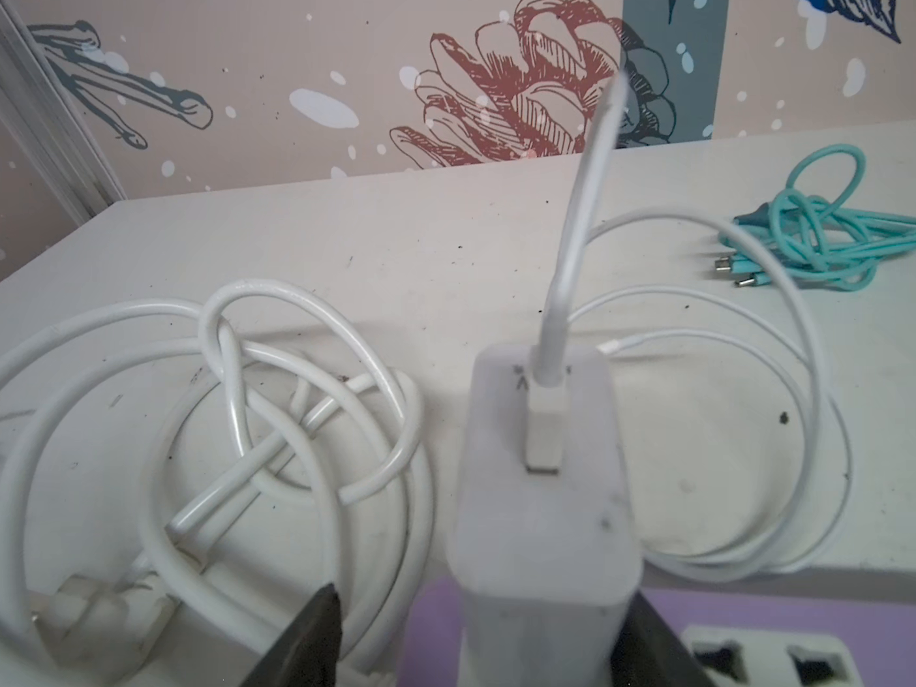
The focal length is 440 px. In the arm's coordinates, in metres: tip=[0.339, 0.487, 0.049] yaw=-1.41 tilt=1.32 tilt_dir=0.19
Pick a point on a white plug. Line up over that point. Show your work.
White plug: at (543, 512)
Spot straight below the gripper: (477, 606)
Error right in the picture: about 0.015 m
Error up in the picture: about -0.002 m
Picture right, in the arm's axes = (cos(yaw), sin(yaw)) = (cos(-1.41), sin(-1.41)) = (0.160, -0.987)
Picture up, in the arm's axes = (-sin(yaw), cos(yaw)) = (0.987, 0.160)
Move = error right * picture right + error up * picture up = 0.015 * (0.160, -0.987) + (-0.002) * (0.987, 0.160) = (0.000, -0.015) m
New position = tip + move = (0.339, 0.487) + (0.000, -0.015) = (0.339, 0.472) m
Length of the move = sqrt(0.000^2 + (-0.015)^2) = 0.015 m
Lined up already (within 0.02 m)? 0.015 < 0.02, so yes
